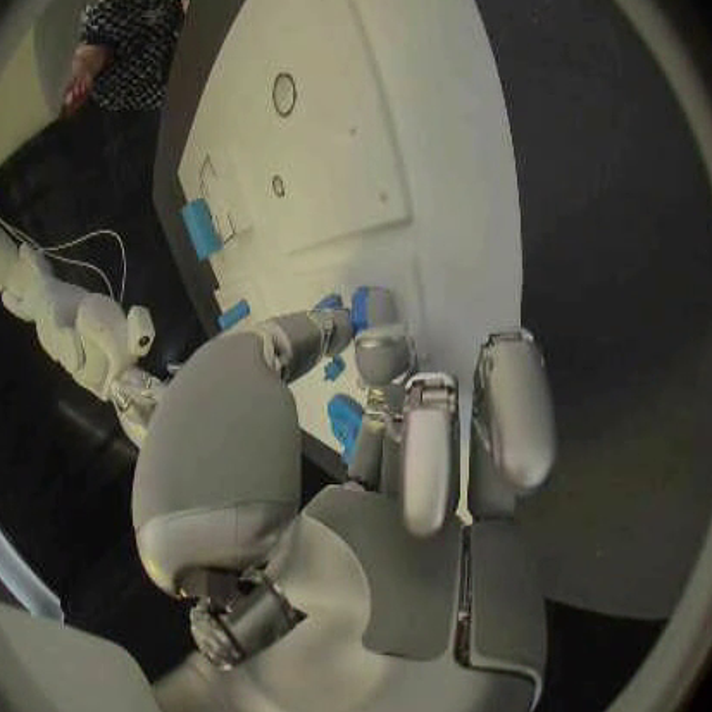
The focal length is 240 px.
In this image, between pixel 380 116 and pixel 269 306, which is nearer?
pixel 380 116

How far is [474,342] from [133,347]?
40.3 centimetres

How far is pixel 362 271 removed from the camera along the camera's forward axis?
0.465ft

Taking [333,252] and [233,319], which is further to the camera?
[233,319]

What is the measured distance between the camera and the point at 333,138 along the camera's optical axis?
0.104 meters

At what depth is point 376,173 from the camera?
102mm

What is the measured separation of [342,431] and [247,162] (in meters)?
0.218

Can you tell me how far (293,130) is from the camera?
112 mm

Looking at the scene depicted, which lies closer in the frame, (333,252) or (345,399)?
(333,252)

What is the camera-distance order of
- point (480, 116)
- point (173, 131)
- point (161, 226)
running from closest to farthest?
1. point (480, 116)
2. point (173, 131)
3. point (161, 226)

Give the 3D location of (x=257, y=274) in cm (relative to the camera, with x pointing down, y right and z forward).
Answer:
(-6.7, -10.0, 21.9)

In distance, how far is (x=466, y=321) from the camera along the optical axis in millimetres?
119

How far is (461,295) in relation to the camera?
0.114 meters

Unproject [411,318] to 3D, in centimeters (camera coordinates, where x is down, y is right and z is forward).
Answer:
(-1.8, 3.2, 13.5)

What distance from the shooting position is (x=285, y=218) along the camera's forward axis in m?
0.153

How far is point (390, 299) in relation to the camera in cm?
13.4

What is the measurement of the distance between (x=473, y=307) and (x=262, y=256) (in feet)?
0.585

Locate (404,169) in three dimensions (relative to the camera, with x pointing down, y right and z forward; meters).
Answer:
(-0.072, 0.025, 0.099)

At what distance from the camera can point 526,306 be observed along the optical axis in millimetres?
96

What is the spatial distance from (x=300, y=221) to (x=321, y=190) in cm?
2.8

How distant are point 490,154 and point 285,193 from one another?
126mm

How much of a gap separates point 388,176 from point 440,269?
46mm

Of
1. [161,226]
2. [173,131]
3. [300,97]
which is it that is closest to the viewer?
[300,97]
